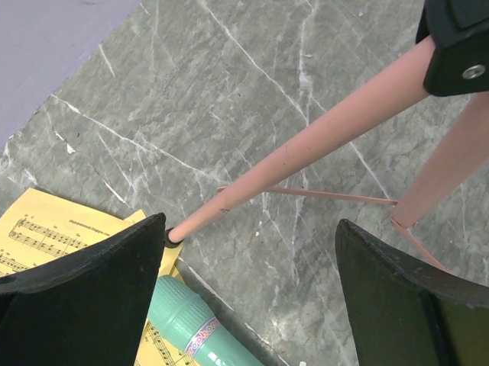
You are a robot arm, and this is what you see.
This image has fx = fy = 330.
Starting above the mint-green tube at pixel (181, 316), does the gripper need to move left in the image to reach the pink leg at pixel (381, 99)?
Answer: no
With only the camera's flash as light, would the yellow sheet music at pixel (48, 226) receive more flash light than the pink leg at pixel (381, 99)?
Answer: no
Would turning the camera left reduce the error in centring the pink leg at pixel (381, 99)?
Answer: no
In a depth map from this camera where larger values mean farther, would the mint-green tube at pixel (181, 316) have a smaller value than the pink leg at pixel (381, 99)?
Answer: no
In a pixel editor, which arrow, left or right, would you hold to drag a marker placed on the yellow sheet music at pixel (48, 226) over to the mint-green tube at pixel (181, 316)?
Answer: right
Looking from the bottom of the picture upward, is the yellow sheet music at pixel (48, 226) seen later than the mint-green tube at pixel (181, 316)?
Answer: yes
